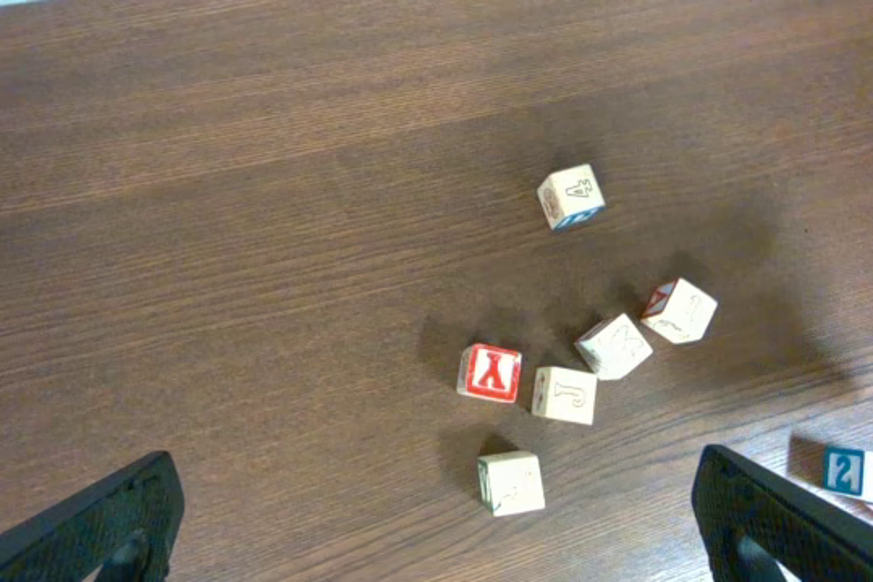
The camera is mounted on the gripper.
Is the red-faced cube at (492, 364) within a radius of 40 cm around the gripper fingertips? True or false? true
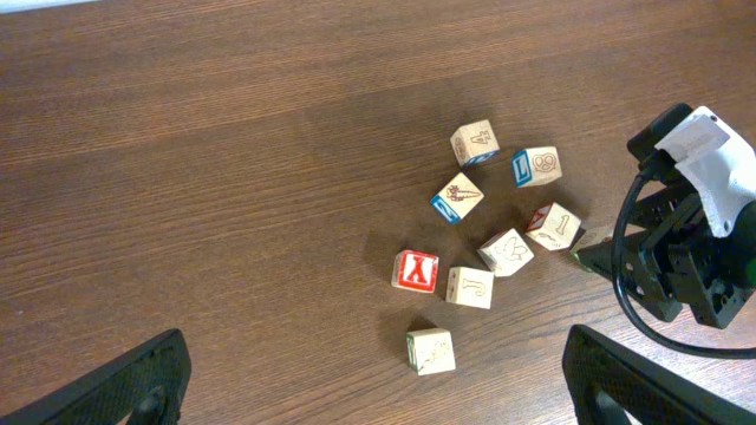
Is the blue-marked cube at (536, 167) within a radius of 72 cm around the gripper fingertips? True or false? true
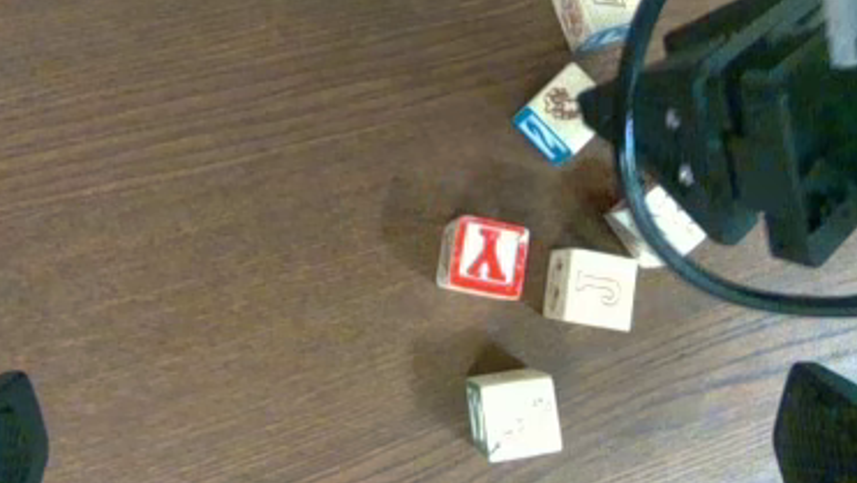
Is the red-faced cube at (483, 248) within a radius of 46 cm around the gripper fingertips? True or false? true
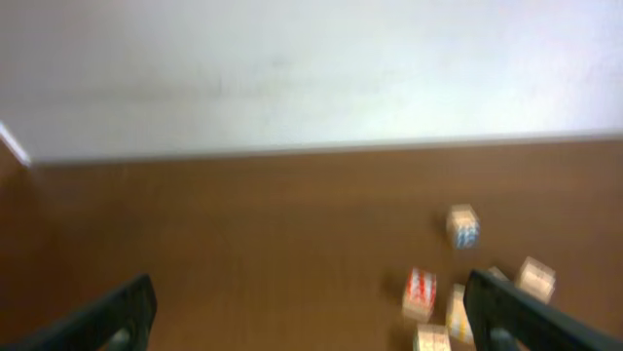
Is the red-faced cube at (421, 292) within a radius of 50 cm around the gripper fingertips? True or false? true
